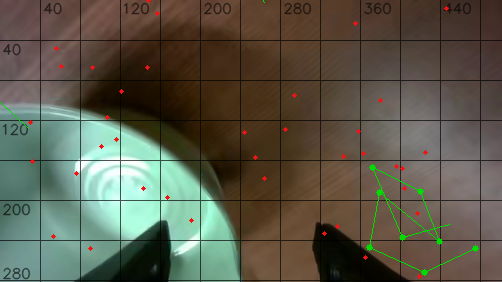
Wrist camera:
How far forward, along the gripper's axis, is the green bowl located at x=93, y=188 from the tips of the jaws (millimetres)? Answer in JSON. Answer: {"estimate_mm": 37}
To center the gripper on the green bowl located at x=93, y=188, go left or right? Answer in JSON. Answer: {"estimate": "left"}
